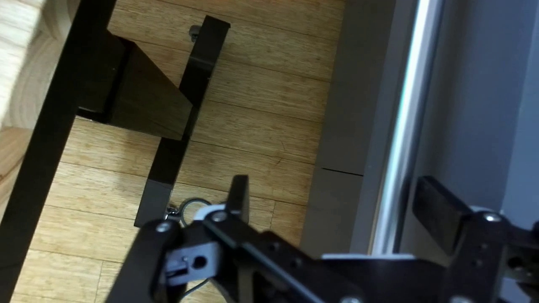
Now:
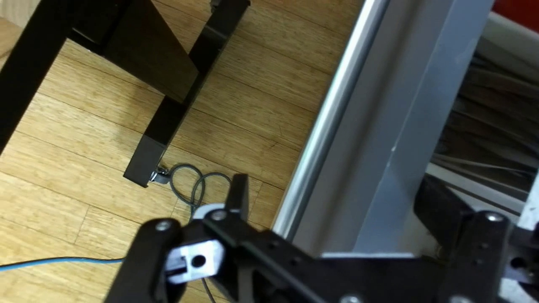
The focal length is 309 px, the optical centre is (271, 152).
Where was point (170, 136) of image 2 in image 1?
[175, 175]
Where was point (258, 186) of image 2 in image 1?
[272, 205]
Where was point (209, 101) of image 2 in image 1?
[206, 130]
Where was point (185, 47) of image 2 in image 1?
[174, 81]
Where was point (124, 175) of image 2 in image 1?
[134, 222]
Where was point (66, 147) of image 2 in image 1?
[67, 205]
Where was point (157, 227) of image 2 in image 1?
on the gripper
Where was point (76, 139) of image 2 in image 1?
[76, 196]
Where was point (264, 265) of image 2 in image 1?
on the gripper
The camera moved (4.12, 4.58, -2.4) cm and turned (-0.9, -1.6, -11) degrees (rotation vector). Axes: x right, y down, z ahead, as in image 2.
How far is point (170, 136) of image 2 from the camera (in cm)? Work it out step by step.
Match in image 1: (175, 175)
Lens distortion: small
With the camera's turn undone = (175, 175) rotated by (0.9, 1.6, 11) degrees = (182, 152)
Shift in y = 152 - 136 = 16 px
Pixels from centre = 152 - 152 = 0 px
Depth = (focal length * move down - pixels from centre * move ahead) / shift = (309 * 4.58 - 0 * (-2.4)) / 16 = (1415.22 - 0) / 16 = 1415.22 / 16 = 88.5 cm
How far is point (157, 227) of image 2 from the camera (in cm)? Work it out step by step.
Match in image 1: it moves with the camera, so can't triangulate
Estimated depth ~ 10.5 cm
